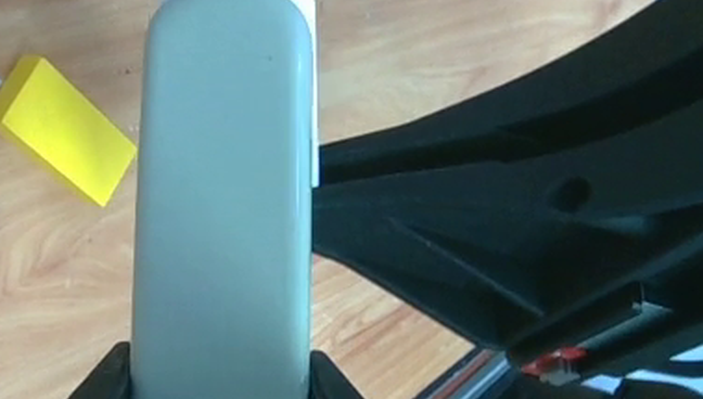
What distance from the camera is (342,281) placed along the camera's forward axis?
0.413 meters

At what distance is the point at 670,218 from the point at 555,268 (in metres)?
0.036

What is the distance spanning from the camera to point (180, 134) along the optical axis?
12.4 centimetres

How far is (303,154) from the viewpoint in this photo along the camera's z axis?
128mm

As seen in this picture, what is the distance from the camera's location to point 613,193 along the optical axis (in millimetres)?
179

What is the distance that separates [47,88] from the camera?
0.783 feet

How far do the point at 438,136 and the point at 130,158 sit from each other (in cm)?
11.7

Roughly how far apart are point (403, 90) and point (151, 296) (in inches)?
12.99

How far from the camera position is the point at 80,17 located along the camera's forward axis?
26.0 centimetres

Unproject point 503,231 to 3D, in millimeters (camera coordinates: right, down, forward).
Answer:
(37, 8, 206)

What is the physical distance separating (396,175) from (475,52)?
0.310m

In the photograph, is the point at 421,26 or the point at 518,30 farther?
the point at 518,30

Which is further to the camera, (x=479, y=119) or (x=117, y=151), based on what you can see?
(x=117, y=151)

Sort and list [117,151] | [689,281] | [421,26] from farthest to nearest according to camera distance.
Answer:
[421,26] → [117,151] → [689,281]

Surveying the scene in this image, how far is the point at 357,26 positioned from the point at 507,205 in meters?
0.222

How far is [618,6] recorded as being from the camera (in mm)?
680

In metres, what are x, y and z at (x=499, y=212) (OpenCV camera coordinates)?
(0.034, 0.003, 0.194)

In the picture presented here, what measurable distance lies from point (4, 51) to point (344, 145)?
0.112 m

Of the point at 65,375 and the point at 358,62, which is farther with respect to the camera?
the point at 358,62

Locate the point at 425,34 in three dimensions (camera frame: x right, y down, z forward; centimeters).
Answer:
(3.7, -8.7, 44.3)

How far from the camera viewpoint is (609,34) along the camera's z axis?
0.196 metres

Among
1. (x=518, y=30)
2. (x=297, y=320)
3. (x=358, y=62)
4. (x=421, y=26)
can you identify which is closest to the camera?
(x=297, y=320)

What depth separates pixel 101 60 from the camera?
269 millimetres
